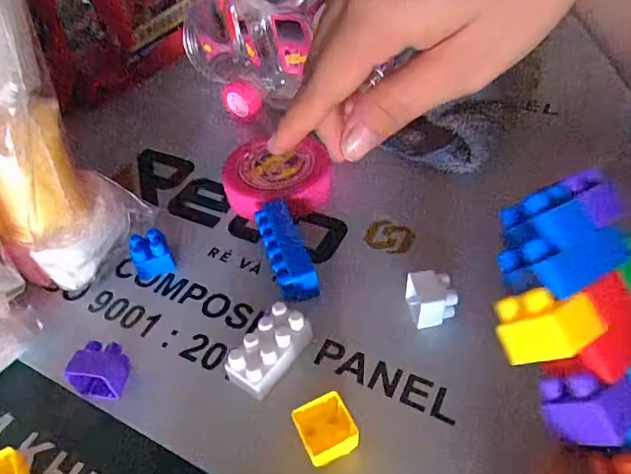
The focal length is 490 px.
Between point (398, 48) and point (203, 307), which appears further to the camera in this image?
point (203, 307)

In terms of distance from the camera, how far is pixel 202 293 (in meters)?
0.26

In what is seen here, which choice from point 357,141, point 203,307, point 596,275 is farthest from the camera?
point 203,307

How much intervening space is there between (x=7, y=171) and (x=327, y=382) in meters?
0.17

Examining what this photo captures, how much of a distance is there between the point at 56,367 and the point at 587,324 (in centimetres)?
22.5

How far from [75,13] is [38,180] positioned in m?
0.22

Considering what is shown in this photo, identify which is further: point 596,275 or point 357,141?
point 357,141

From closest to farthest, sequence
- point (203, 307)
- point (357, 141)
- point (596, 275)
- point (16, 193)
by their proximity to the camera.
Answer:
point (596, 275) → point (357, 141) → point (16, 193) → point (203, 307)

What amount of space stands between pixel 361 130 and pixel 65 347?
178 mm

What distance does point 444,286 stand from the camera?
228mm

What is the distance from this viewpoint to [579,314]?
137 millimetres

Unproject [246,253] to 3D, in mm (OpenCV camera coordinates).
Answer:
(-38, 9, 273)

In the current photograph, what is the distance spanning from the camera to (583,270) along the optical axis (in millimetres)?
145

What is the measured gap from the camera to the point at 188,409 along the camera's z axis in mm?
215

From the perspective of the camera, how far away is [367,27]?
6.23 inches

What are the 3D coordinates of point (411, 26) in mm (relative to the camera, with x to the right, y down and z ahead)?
(31, -67, 157)

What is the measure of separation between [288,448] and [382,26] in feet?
0.54

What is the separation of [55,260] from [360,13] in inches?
7.46

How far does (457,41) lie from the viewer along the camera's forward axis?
0.16m

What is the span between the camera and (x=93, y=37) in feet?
1.26

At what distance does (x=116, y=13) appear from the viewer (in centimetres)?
40.2

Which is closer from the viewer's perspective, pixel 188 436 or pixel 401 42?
pixel 401 42

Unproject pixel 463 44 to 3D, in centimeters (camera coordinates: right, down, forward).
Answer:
(4.8, -6.2, 15.8)
